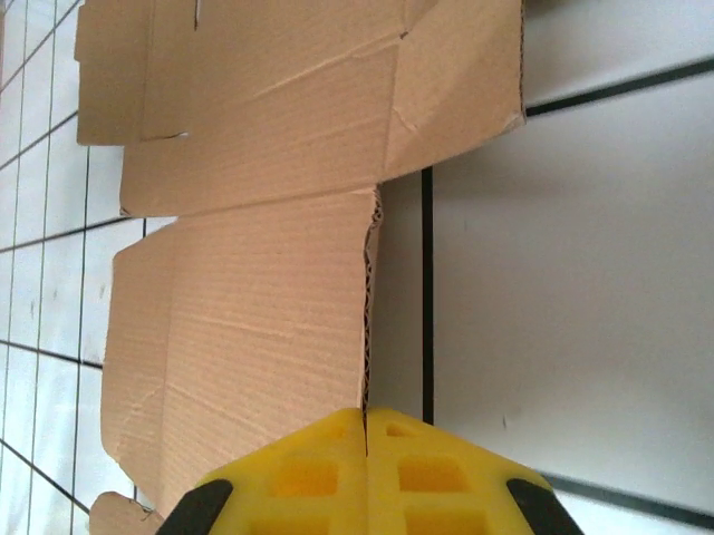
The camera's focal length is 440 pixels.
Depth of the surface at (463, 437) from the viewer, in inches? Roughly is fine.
Looks like 5 in.
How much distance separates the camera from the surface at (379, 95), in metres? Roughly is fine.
The surface at (379, 95) sits about 0.15 m away.
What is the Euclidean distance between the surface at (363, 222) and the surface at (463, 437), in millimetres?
73 mm or so.
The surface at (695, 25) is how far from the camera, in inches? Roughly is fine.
About 4 in.
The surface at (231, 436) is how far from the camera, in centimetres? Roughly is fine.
Approximately 18 cm.
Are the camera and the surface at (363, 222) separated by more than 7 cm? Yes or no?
Yes.
